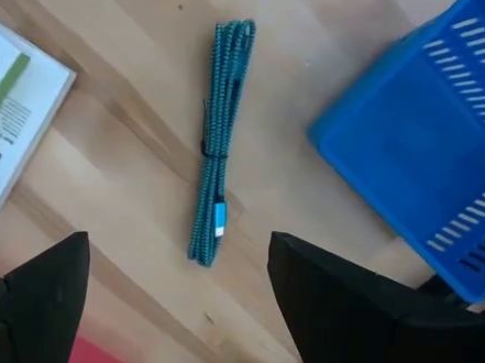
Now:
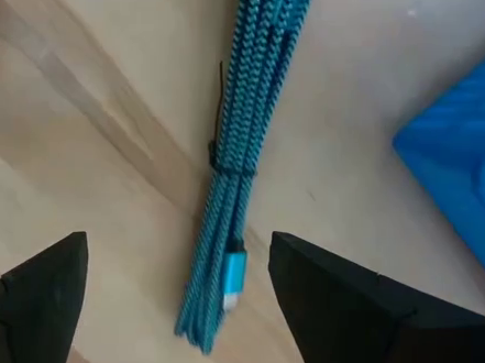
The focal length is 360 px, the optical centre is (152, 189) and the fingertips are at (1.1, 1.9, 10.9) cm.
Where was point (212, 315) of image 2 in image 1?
[209, 243]
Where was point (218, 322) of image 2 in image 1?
[214, 247]
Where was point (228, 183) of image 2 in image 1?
[212, 163]
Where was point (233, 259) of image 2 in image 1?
[218, 206]
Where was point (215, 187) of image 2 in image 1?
[205, 166]
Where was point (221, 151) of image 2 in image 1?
[207, 145]
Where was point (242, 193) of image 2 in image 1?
[221, 168]
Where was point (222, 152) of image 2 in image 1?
[208, 146]
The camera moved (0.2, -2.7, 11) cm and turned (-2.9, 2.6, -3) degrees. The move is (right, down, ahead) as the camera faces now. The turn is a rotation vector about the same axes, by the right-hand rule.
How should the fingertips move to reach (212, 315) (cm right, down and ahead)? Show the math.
In image 1: (209, 243)
Lens distortion: small
With the camera's turn undone = (209, 243) rotated by (2.9, -2.6, 3) degrees = (190, 227)
Parallax in y = 227 − 315 = -88 px
Pixels from centre = 227 − 189 = 38 px
Depth = (focal length × move down − pixels from centre × move ahead) / parallax = (360 × (-2.7) − 38 × 11) / (-88) = (-972 − 418) / (-88) = -1390 / (-88) = 15.8 cm
Right of the camera = (x − centre x) × depth / focal length = (212 − 152) × 15.8 / 360 = 2.6 cm
Down from the camera = (y − centre y) × depth / focal length = (315 − 189) × 15.8 / 360 = 5.5 cm
From the fingertips = (right, down, depth) − fingertips = (2.6, 5.5, 15.8) − (1.1, 1.9, 10.9) = (1.5, 3.6, 4.9) cm
Is that point where the fingertips would close? no
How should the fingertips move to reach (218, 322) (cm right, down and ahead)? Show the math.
In image 1: (214, 247)
Lens distortion: small
With the camera's turn undone = (214, 247) rotated by (2.9, -2.6, 3) degrees = (194, 231)
Parallax in y = 231 − 322 = -91 px
Pixels from centre = 231 − 189 = 42 px
Depth = (focal length × move down − pixels from centre × move ahead) / parallax = (360 × (-2.7) − 42 × 11) / (-91) = (-972 − 462) / (-91) = -1434 / (-91) = 15.8 cm
Right of the camera = (x − centre x) × depth / focal length = (218 − 152) × 15.8 / 360 = 2.9 cm
Down from the camera = (y − centre y) × depth / focal length = (322 − 189) × 15.8 / 360 = 5.8 cm
From the fingertips = (right, down, depth) − fingertips = (2.9, 5.8, 15.8) − (1.1, 1.9, 10.9) = (1.8, 3.9, 4.9) cm
Is that point where the fingertips would close? no
